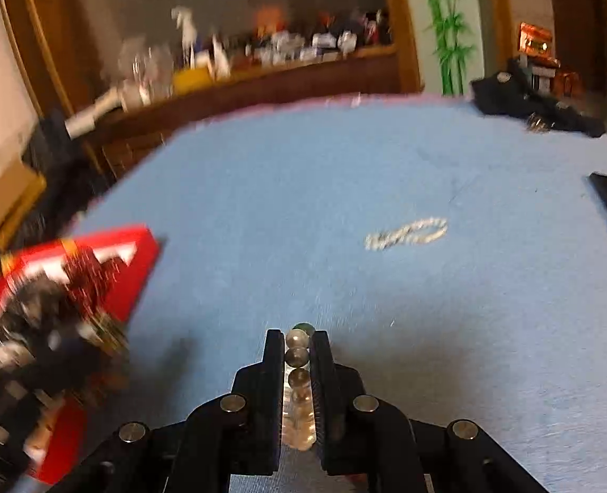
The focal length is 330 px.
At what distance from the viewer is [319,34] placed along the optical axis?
691 mm

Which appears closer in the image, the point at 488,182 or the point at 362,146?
the point at 488,182

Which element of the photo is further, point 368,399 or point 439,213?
point 439,213

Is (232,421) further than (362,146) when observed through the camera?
No

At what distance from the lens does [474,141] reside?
387 millimetres

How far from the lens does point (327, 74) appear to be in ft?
2.313

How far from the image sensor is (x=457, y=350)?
18.0cm

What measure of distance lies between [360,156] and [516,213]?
210mm

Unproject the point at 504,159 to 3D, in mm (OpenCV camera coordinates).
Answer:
(251, -109, 338)

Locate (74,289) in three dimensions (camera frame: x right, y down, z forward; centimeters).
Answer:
(-21.0, 3.8, 24.3)

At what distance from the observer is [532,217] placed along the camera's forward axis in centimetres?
25.2

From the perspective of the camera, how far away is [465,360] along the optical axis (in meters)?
0.173

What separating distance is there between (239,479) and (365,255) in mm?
190

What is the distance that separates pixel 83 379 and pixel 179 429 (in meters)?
0.081

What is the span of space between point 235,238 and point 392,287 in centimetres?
16.4

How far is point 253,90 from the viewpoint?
762 millimetres

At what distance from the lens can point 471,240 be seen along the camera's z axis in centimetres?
25.0
